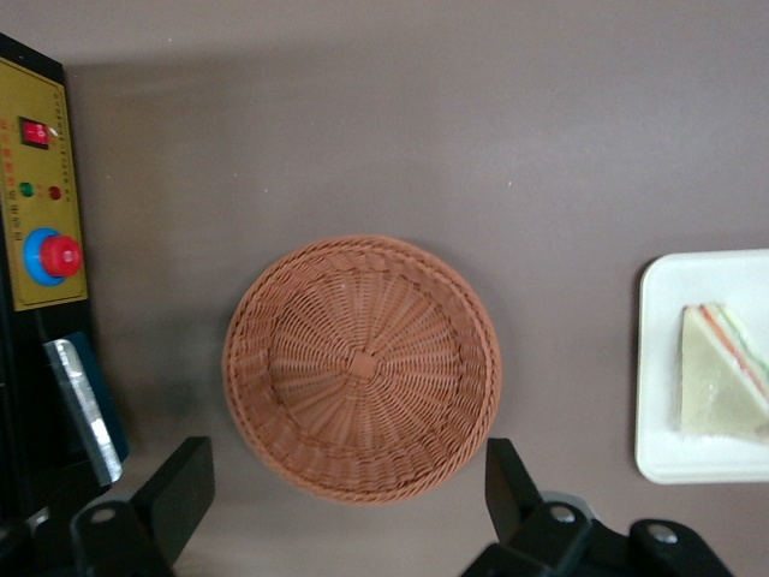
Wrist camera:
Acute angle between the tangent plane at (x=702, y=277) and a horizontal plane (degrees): 0
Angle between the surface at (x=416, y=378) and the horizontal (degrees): 1
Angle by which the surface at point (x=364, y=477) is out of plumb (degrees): 41
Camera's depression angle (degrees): 81
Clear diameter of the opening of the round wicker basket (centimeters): 27.3
